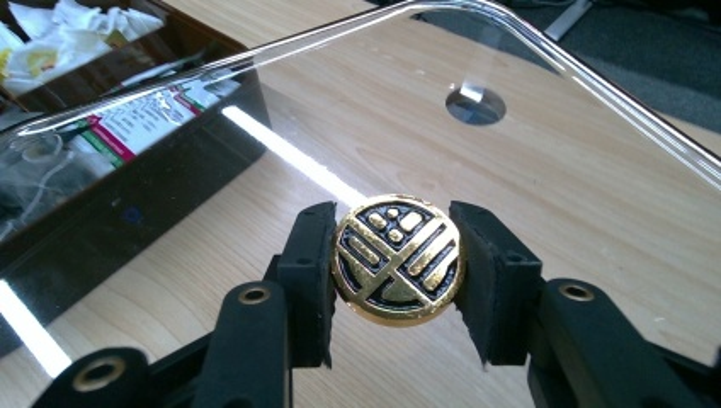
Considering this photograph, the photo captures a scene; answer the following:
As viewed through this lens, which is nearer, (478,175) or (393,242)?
(393,242)

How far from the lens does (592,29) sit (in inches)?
60.75

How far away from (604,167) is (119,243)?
334 mm

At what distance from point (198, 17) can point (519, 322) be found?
1.477 feet

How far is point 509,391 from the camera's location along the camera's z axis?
188 mm

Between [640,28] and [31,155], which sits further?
[640,28]

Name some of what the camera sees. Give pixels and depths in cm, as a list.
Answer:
- round gold-and-black patterned knob (397, 260): 8.8 cm

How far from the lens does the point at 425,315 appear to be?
3.20 inches

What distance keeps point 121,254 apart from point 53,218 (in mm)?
50

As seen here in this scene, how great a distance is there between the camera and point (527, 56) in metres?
0.354

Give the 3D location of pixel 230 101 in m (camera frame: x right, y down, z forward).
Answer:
(-0.083, -0.065, 0.235)

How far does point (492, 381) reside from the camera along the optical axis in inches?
7.52

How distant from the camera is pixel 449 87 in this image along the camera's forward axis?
0.329 meters

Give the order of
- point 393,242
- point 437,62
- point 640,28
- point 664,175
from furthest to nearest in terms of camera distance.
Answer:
point 640,28, point 437,62, point 664,175, point 393,242

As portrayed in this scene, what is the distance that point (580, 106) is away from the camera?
12.26 inches

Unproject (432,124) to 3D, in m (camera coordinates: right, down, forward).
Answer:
(0.059, -0.064, 0.300)

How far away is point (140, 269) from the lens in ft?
0.755

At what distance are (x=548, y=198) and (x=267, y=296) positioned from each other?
242mm
